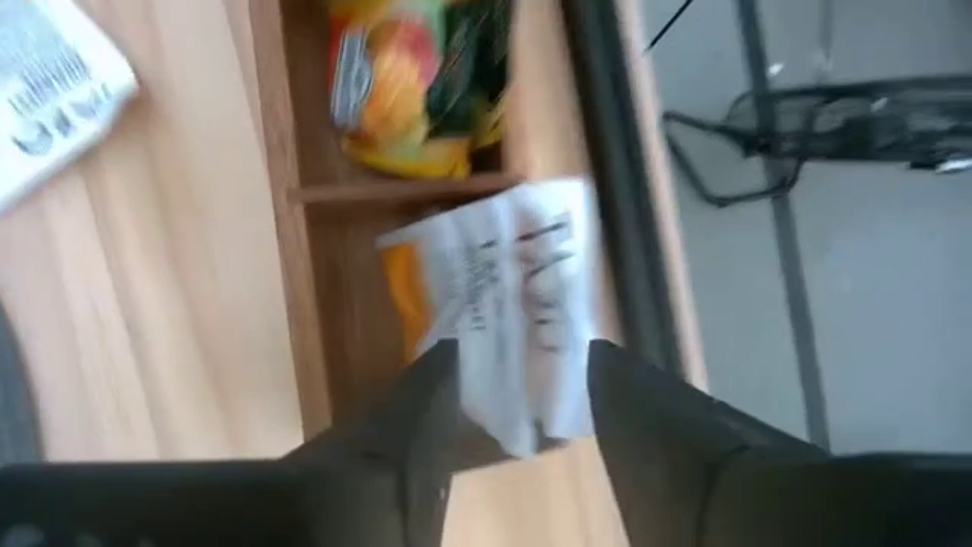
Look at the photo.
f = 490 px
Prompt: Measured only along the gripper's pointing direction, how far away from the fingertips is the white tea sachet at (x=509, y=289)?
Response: Around 25mm

